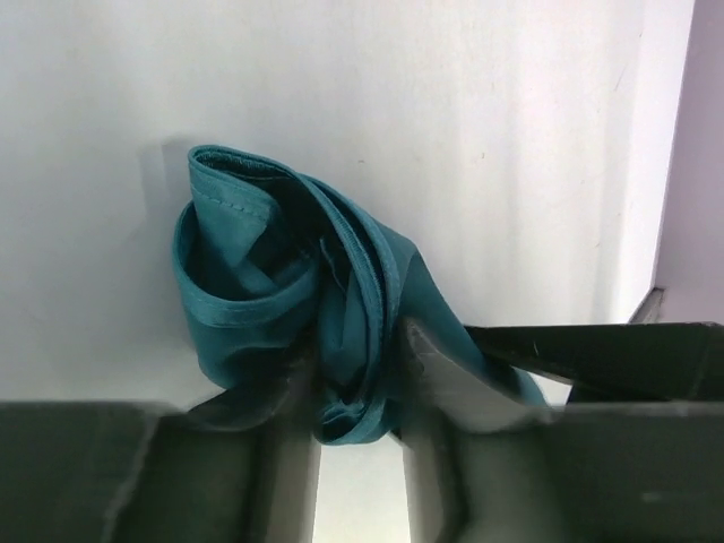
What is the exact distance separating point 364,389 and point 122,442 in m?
0.097

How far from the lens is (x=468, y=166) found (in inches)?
9.04

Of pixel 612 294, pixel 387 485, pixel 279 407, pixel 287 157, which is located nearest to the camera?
pixel 279 407

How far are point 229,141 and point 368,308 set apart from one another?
64 millimetres

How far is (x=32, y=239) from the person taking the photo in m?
0.102

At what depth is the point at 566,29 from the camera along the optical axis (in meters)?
0.280

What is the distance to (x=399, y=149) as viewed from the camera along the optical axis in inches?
7.40

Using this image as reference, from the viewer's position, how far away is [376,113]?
174 mm

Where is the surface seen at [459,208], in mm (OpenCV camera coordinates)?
(52, -31, 231)

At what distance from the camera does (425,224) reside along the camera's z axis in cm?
21.2

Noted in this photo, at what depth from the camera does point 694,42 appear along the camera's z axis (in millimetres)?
559

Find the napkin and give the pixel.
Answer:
(256,289)

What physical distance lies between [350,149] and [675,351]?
12.3cm

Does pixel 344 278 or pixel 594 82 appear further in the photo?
pixel 594 82

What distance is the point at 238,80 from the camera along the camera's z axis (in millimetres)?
130

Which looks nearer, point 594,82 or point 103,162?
point 103,162

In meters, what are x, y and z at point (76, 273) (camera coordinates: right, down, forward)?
(-0.070, 0.001, 0.110)

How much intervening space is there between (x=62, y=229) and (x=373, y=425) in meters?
0.101
